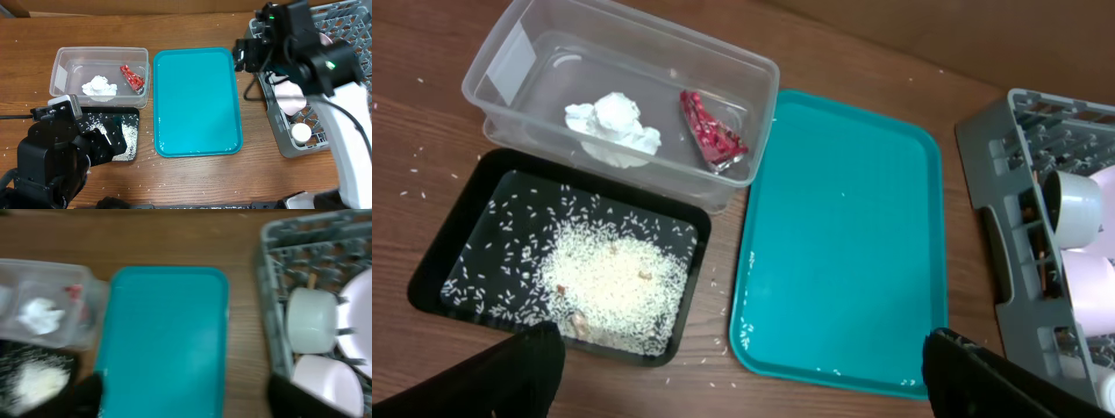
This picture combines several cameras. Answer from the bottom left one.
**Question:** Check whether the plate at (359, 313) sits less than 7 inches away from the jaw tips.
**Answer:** No

